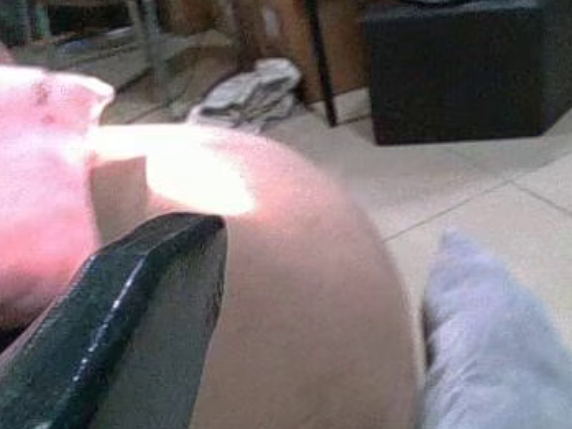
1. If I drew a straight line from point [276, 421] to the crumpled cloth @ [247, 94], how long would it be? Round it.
Approx. 123 cm
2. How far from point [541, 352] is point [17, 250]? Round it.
Approx. 34 cm
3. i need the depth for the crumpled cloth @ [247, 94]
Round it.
Approx. 155 cm
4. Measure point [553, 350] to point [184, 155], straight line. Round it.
Approx. 39 cm
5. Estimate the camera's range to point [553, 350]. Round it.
Approx. 44 cm
